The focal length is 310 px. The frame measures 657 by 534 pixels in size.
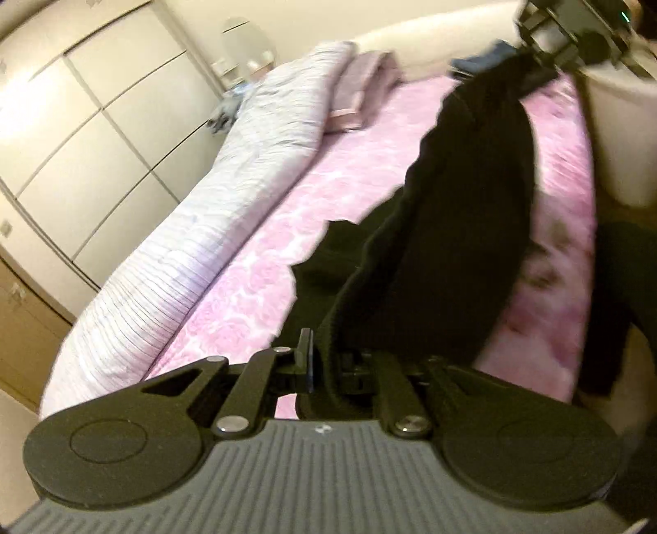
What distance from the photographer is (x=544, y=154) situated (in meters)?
0.50

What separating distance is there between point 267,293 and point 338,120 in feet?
2.43

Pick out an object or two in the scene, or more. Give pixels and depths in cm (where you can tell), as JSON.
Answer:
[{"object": "long rolled white quilt", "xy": [197, 229], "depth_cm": 83.7}, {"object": "black ribbed garment", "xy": [464, 229]}, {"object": "bed", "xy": [361, 173], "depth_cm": 81.8}, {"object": "folded lilac blanket", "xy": [365, 90], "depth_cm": 105.0}, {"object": "pink rose-patterned sheet", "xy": [267, 263], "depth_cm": 75.8}, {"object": "cream wardrobe", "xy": [82, 136], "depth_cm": 142.2}]

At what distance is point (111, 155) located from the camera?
161.3 centimetres

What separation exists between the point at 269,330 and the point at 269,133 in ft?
2.59

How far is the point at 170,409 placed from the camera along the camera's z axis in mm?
62

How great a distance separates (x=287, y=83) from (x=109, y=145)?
1.38 meters

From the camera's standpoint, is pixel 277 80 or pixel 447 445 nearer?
pixel 447 445

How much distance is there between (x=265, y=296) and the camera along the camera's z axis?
0.68 metres

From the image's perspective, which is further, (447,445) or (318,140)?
(318,140)

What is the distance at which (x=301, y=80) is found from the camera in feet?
3.48

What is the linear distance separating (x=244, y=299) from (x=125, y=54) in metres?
2.10

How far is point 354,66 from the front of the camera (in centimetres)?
107.0

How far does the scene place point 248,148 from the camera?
112.8 cm

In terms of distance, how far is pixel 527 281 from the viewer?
372mm

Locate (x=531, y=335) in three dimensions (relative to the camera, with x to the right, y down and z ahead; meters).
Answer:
(0.267, 0.090, 0.326)

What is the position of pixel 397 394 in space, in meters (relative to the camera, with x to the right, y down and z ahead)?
(0.019, 0.034, 0.075)

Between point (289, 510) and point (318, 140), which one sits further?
point (318, 140)
